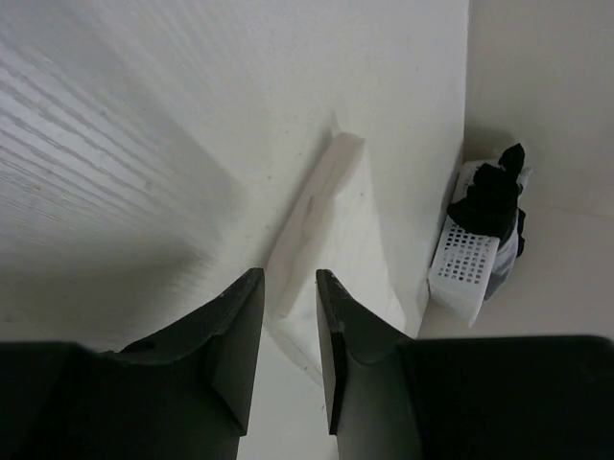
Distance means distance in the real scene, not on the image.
* **d(the spot at pixel (x=516, y=223), the spot at pixel (x=472, y=181)):** 13.3 centimeters
* **the spot at pixel (x=274, y=172) distance from the spot at pixel (x=471, y=310):** 64.0 centimeters
* **the spot at pixel (x=434, y=36) z-depth:** 36.4 centimeters
* **the spot at pixel (x=516, y=223) camera depth:** 75.9 centimeters
